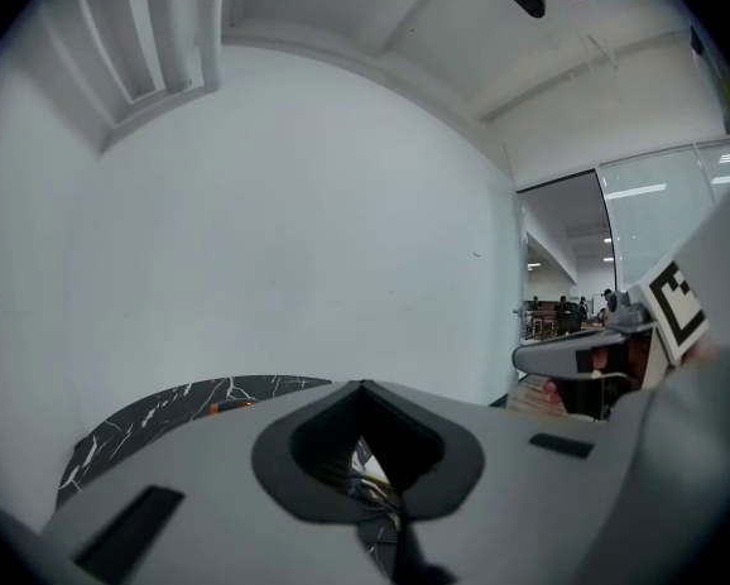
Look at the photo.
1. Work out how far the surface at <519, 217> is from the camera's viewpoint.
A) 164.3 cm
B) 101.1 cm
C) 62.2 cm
A
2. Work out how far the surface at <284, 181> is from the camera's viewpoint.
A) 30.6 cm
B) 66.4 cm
B
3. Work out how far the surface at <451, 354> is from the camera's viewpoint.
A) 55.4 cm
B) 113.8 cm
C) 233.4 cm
B
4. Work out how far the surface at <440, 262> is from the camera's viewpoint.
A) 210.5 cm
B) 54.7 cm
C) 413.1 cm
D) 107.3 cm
D
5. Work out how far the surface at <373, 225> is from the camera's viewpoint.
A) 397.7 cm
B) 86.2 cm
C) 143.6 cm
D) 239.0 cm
B
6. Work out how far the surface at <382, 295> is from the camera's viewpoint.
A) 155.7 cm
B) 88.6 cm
B
